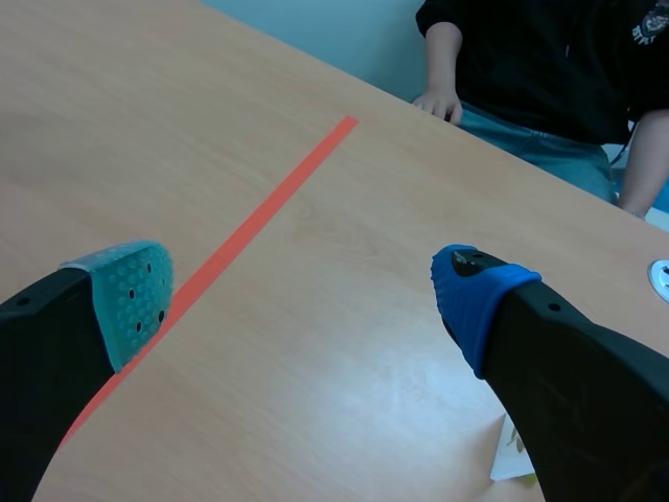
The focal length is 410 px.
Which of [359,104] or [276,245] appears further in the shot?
[359,104]

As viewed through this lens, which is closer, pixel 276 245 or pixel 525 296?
pixel 525 296

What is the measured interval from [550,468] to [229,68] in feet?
2.016

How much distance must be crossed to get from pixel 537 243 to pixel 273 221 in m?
0.319

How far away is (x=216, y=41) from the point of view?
2.003 feet

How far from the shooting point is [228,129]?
1.664 ft

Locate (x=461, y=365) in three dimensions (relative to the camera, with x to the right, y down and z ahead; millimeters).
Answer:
(114, 110, 385)

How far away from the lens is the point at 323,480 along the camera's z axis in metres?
0.309

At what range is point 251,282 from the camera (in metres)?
0.392

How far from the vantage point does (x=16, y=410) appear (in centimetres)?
7.3

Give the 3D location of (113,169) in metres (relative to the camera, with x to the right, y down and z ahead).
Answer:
(-0.245, -0.085, 0.438)

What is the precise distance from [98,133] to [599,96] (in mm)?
828

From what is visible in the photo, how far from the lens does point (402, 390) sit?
360 mm

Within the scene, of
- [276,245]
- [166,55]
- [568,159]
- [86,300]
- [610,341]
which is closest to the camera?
[610,341]

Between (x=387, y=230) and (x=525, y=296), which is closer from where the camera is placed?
(x=525, y=296)

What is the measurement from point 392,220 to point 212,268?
206 mm

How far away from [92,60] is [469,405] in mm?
615

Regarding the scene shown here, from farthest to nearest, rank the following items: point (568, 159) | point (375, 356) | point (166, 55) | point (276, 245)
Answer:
point (568, 159)
point (166, 55)
point (276, 245)
point (375, 356)

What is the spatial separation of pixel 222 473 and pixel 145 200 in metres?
0.274

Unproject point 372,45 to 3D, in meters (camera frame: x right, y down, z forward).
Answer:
(0.079, -0.506, 1.013)

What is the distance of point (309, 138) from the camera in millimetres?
526

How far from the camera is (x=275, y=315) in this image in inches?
14.89

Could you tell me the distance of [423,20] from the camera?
79.7cm
